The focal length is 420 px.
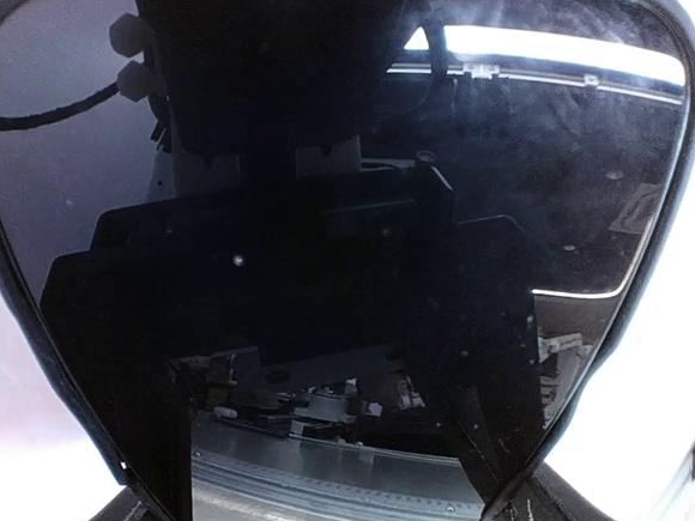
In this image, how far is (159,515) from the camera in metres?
0.070

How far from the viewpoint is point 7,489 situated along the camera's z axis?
10.8 cm

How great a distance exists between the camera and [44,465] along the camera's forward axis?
0.116m

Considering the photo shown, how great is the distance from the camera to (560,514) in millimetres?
59

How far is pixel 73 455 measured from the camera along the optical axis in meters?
0.122

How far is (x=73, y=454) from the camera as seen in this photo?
4.79 inches

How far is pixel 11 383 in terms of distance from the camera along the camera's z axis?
115mm

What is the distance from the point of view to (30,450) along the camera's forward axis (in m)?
0.115

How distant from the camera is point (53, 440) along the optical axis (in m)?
0.119

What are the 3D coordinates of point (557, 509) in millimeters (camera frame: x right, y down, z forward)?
(38, 45, 60)
